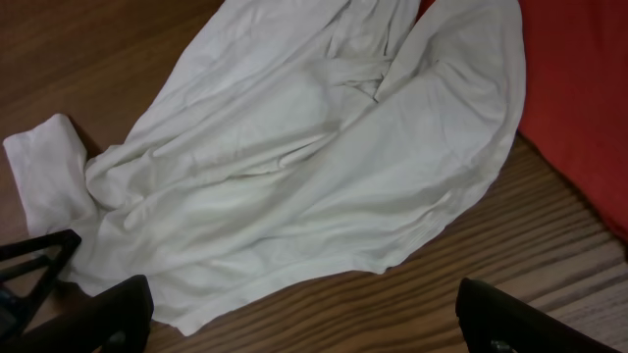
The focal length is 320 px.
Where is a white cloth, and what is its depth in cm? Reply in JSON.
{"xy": [319, 140], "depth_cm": 31.9}
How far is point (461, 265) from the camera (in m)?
0.289
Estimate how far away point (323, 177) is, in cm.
29.3
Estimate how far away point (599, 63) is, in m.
0.300
